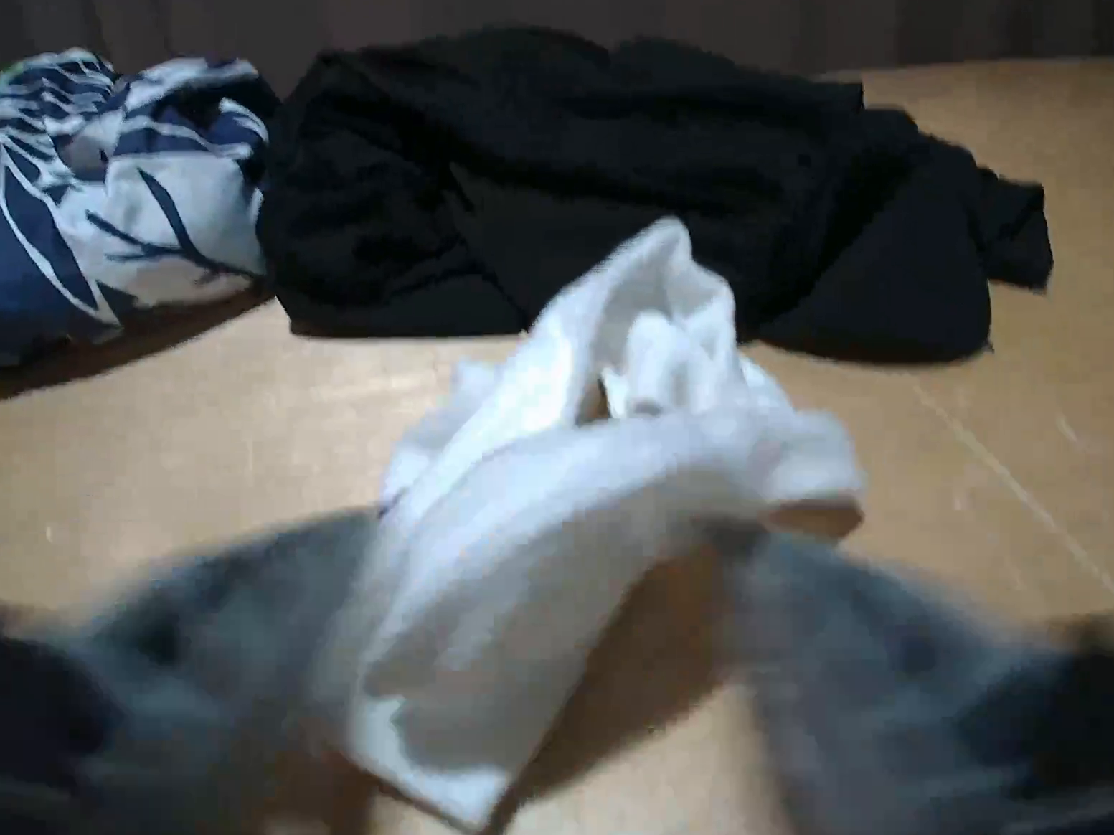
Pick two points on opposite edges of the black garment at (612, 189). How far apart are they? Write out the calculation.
Actual size ≈ 28.6 cm
Edges: (265, 174), (1041, 208)
Size in pixels = √((1041 − 265)² + (208 − 174)²) = 777 px
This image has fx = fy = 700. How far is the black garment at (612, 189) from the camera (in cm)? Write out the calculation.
Depth = focal length × actual size ÷ size in pixels = 700 × 28.6 ÷ 777 = 25.8 cm
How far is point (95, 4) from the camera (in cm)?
81.3
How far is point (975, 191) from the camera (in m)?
0.232
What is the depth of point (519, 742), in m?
0.099
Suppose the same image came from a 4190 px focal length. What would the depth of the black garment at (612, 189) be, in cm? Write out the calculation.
Depth = focal length × actual size ÷ size in pixels = 4190 × 28.6 ÷ 777 = 154.2 cm
